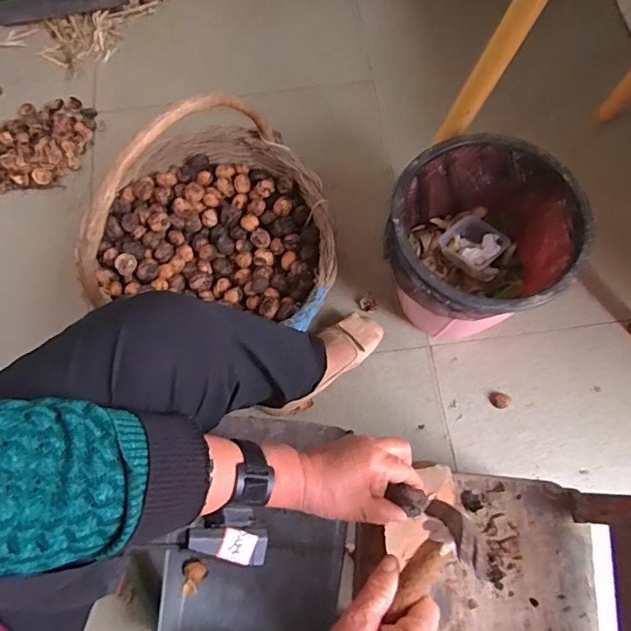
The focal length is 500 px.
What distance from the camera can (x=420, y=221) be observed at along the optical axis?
82.6 cm

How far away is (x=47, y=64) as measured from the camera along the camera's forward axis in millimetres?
1149

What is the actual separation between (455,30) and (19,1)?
1.028 m

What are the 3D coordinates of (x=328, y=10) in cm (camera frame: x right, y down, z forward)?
(3.2, -76.2, 125.2)

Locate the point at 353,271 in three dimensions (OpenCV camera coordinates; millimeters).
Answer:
(74, -86, 978)

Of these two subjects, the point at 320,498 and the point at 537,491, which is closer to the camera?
the point at 320,498

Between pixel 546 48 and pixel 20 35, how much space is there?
1.218 metres

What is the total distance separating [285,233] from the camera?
0.866 meters

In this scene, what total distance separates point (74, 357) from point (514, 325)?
74.9cm

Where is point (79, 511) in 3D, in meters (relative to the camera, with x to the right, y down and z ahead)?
(-0.152, 0.126, 0.322)

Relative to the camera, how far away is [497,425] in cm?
84.4

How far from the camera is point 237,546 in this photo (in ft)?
1.344

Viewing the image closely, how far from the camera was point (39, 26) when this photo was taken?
46.72 inches

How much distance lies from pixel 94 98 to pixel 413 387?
92.8 centimetres

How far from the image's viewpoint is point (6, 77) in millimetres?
1141

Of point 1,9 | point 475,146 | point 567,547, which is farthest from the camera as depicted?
point 1,9

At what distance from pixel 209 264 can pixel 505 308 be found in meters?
0.494

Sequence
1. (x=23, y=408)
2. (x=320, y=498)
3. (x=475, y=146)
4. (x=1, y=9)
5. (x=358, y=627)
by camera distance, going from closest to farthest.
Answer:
(x=23, y=408)
(x=358, y=627)
(x=320, y=498)
(x=475, y=146)
(x=1, y=9)

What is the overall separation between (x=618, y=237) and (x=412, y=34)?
679 millimetres

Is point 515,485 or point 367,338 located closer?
point 515,485

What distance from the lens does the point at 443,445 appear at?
0.838 m

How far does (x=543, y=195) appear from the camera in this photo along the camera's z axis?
0.728 m

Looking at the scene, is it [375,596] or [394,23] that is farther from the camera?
[394,23]
